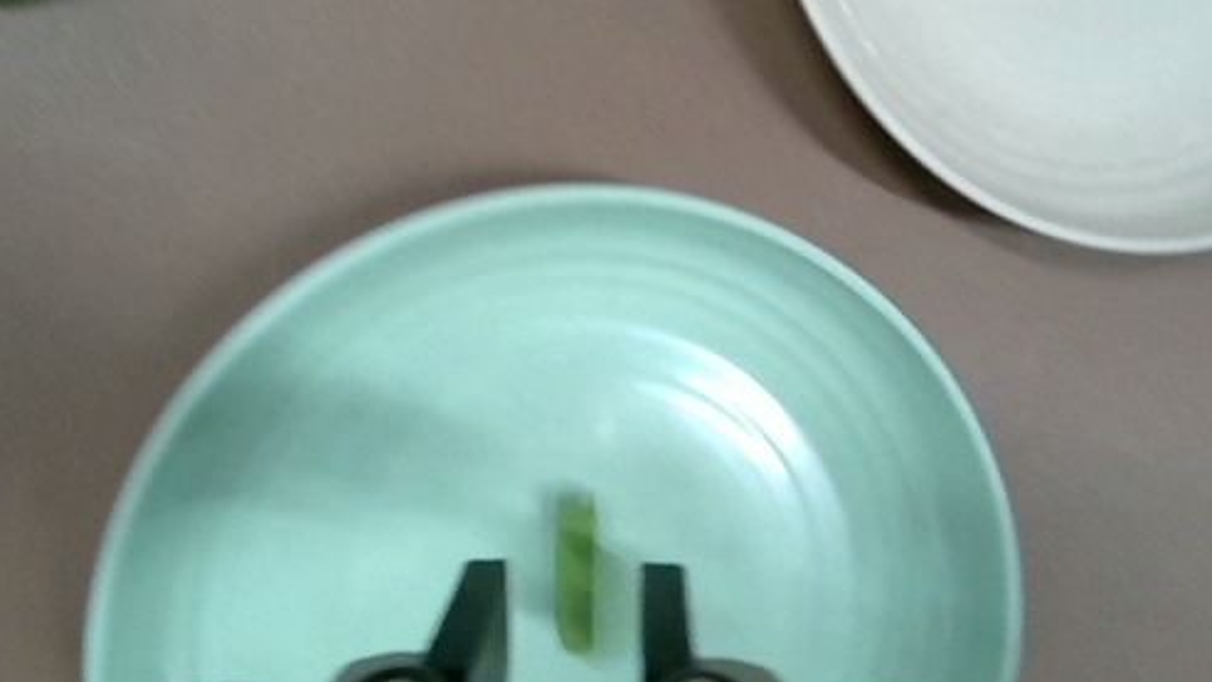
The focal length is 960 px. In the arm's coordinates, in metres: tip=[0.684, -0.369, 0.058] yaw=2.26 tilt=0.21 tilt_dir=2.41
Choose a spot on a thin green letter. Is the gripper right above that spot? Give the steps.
Thin green letter: pixel (572, 567)
Spot straight below the gripper: (538, 541)
Offset right in the picture ≈ 0.007 m
Offset up in the picture ≈ -0.004 m
Picture right, in the arm's axes = (cos(yaw), sin(yaw)) = (cos(2.26), sin(2.26)) = (-0.636, 0.772)
Picture up, in the arm's axes = (-sin(yaw), cos(yaw)) = (-0.772, -0.636)
Move = offset right · picture right + offset up · picture up = 0.007 · (-0.636, 0.772) + (-0.004) · (-0.772, -0.636) = (-0.001, 0.008) m
Target = tip + move = (0.684, -0.369) + (-0.001, 0.008) = (0.683, -0.361) m
Distance to move = √((-0.001)² + 0.008²) = 0.008 m
Lined up (within 0.02 m)? 0.008 < 0.02, so yes
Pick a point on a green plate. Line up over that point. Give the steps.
Green plate: pixel (328, 400)
Spot straight below the gripper: (538, 541)
Offset right in the picture ≈ -0.045 m
Offset up in the picture ≈ 0.035 m
Picture right, in the arm's axes = (cos(yaw), sin(yaw)) = (cos(2.26), sin(2.26)) = (-0.636, 0.772)
Picture up, in the arm's axes = (-sin(yaw), cos(yaw)) = (-0.772, -0.636)
Move = offset right · picture right + offset up · picture up = -0.045 · (-0.636, 0.772) + 0.035 · (-0.772, -0.636) = (0.002, -0.057) m
Target = tip + move = (0.684, -0.369) + (0.002, -0.057) = (0.686, -0.426) m
Distance to move = √(0.002² + (-0.057)²) = 0.057 m
Lined up before moving (within 0.02 m)? 0.057 ≥ 0.02, so no
